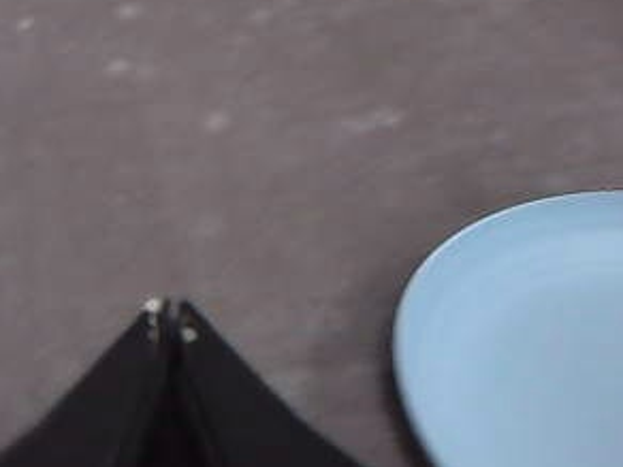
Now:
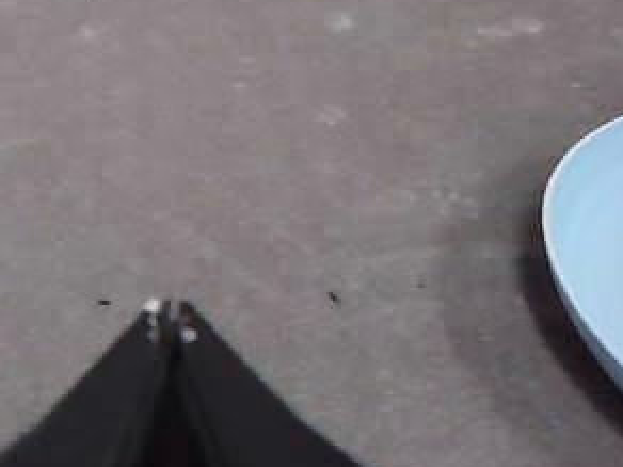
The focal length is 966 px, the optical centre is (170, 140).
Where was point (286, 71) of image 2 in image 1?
[164, 180]
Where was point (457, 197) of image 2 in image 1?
[324, 310]
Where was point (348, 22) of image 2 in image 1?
[221, 121]
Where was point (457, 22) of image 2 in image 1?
[322, 115]
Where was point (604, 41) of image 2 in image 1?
[455, 129]
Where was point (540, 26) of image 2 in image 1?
[398, 117]
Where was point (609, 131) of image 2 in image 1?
[455, 242]
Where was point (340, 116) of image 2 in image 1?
[215, 227]
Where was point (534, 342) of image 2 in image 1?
[395, 462]
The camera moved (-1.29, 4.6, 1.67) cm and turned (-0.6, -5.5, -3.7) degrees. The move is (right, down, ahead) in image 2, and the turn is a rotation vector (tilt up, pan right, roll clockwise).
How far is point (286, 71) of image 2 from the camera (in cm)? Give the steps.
Same point in image 1: (164, 180)
Lens distortion: small
With the camera's turn undone = (164, 180) rotated by (0.6, 5.5, 3.7) degrees = (255, 173)
Parallax in y = 173 - 71 = 102 px
Pixels from centre = 173 - 140 = 33 px
Depth = (focal length × move down - pixels from centre × move ahead) / parallax = (966 × 4.6 - 33 × 1.67) / 102 = (4443.6 - 55.11) / 102 = 4388.49 / 102 = 43.0 cm
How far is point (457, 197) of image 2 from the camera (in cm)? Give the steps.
Same point in image 1: (324, 310)
Lens distortion: small
With the camera's turn undone = (324, 310) rotated by (0.6, 5.5, 3.7) degrees = (409, 316)
Parallax in y = 316 - 197 = 119 px
Pixels from centre = 316 - 140 = 176 px
Depth = (focal length × move down - pixels from centre × move ahead) / parallax = (966 × 4.6 - 176 × 1.67) / 119 = (4443.6 - 293.92) / 119 = 4149.68 / 119 = 34.9 cm
